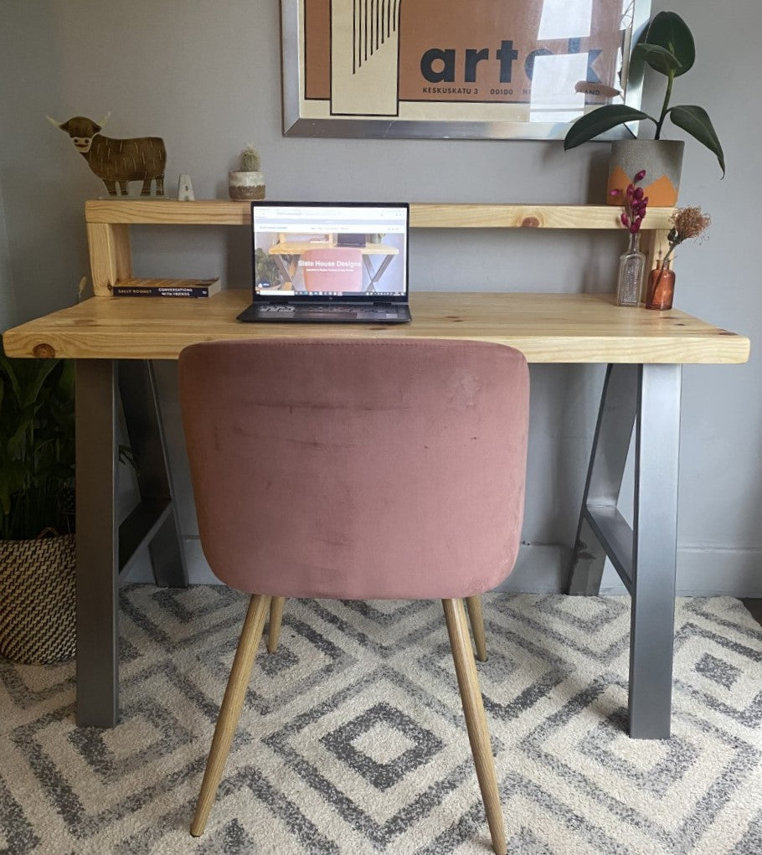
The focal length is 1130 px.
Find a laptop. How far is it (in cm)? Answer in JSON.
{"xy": [328, 262], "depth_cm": 239.3}
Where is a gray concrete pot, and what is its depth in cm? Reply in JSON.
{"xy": [653, 166], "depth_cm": 242.5}
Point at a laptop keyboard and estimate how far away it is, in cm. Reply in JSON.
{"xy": [328, 311], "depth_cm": 232.9}
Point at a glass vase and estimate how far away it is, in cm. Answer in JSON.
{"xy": [630, 274], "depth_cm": 243.4}
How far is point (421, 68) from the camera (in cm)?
249.3
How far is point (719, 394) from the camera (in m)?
2.72
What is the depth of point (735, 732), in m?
2.32
